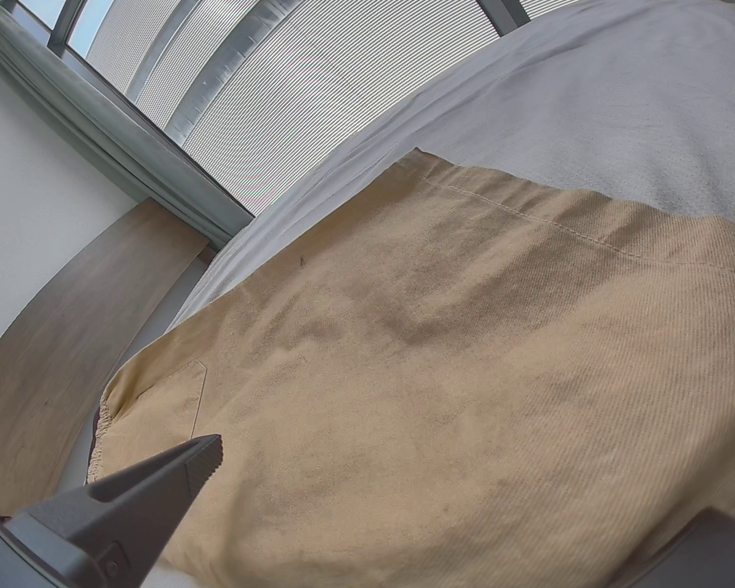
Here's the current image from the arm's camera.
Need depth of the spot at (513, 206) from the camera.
10.8cm
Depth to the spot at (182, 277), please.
101.3cm
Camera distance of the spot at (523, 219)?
10.0cm
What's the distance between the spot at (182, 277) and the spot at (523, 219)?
127.0cm
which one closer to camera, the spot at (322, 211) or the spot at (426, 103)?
the spot at (322, 211)
